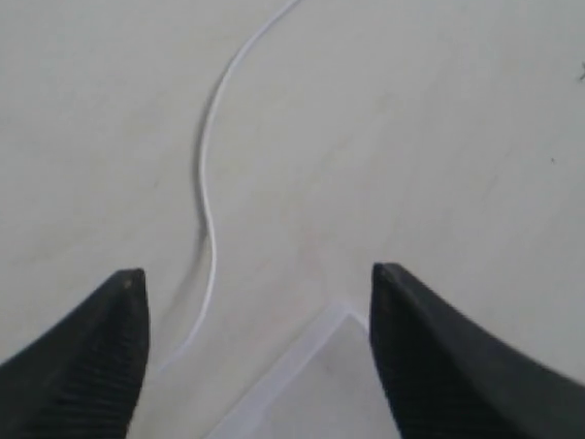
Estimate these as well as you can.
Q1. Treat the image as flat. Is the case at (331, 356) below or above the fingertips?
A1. below

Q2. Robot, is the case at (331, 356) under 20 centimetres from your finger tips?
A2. yes

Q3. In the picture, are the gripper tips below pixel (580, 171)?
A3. yes

